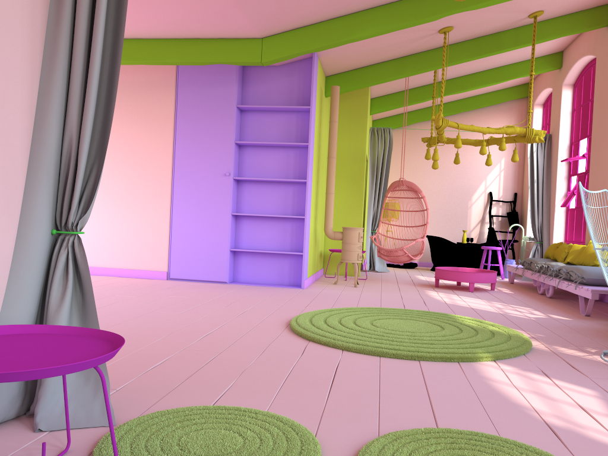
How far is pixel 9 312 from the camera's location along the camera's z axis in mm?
2108

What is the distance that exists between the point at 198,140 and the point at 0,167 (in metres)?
4.98

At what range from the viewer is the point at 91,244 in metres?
7.20

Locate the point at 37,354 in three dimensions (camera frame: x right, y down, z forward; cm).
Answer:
(-77, 35, 153)

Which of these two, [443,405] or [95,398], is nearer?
[95,398]

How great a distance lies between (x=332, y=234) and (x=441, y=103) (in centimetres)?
229

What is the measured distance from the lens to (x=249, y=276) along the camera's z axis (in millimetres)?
7123

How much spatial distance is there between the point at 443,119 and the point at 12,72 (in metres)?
5.77

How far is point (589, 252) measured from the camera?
667 cm

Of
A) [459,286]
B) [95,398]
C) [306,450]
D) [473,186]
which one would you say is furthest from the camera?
[473,186]

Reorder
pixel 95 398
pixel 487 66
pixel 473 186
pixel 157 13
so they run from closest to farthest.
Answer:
pixel 95 398 < pixel 157 13 < pixel 487 66 < pixel 473 186

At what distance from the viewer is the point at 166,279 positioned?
277 inches

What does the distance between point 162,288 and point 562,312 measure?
179 inches

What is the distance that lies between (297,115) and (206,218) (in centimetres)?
182

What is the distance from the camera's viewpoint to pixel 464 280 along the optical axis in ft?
24.2

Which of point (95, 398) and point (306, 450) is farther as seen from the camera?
point (95, 398)

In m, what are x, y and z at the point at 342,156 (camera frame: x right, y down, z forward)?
(0.65, -1.31, 8.87)

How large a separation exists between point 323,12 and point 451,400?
4469 millimetres

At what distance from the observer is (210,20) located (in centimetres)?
554

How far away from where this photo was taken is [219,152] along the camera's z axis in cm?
690

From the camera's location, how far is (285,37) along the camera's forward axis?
5.96 meters

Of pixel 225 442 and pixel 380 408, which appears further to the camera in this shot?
pixel 380 408

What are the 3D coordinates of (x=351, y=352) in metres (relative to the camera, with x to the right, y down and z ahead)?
(0.32, 0.79, 3.51)
